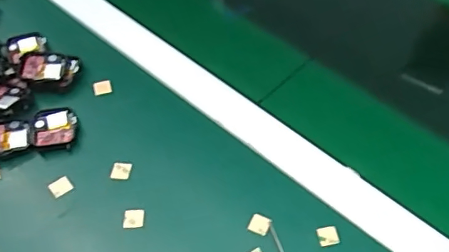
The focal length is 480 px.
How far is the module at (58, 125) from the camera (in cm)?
44.5
